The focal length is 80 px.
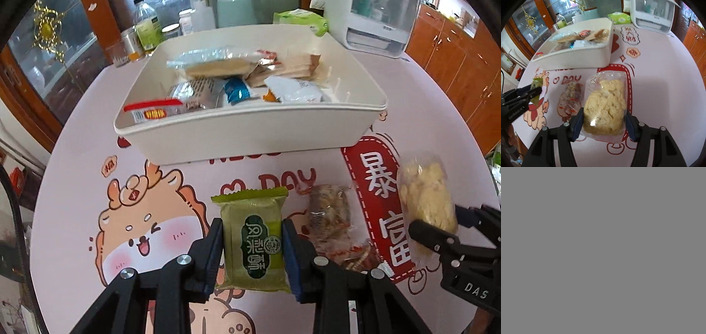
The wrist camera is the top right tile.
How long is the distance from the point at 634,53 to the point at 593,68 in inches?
6.08

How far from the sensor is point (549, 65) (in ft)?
0.770

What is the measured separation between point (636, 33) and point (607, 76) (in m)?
0.349

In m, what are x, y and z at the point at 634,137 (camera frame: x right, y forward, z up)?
(0.031, 0.063, -0.049)

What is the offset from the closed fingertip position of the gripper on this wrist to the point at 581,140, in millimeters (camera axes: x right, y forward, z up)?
(-55, 25, -89)

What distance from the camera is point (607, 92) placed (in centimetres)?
10.9

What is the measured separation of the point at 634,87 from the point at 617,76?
0.297 feet

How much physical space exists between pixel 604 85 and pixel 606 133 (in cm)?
6.9

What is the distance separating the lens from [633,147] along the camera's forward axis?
0.429 feet

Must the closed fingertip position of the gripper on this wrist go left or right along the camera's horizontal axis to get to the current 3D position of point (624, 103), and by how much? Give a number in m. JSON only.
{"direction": "right", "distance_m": 0.027}

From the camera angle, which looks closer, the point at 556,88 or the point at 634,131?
the point at 634,131

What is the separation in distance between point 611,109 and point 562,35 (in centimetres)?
31.9

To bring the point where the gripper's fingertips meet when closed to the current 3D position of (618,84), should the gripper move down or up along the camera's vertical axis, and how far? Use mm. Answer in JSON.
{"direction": "up", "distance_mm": 42}

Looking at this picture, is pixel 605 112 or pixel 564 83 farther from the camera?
pixel 564 83

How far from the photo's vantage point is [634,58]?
22.8cm

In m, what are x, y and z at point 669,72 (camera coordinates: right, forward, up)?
(0.220, 0.188, 0.052)

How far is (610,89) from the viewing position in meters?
0.109

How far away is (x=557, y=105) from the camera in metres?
0.201

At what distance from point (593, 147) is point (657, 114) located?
175 mm

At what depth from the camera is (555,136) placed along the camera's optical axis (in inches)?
2.40

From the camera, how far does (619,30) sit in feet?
1.054

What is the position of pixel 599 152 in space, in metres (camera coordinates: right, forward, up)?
(-0.011, 0.137, -0.148)

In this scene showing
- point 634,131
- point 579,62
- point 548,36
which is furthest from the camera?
point 548,36

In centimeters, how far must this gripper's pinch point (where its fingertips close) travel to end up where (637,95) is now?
9.7

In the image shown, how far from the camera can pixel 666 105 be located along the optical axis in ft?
0.504

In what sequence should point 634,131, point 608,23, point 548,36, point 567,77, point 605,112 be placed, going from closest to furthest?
point 634,131
point 605,112
point 567,77
point 608,23
point 548,36
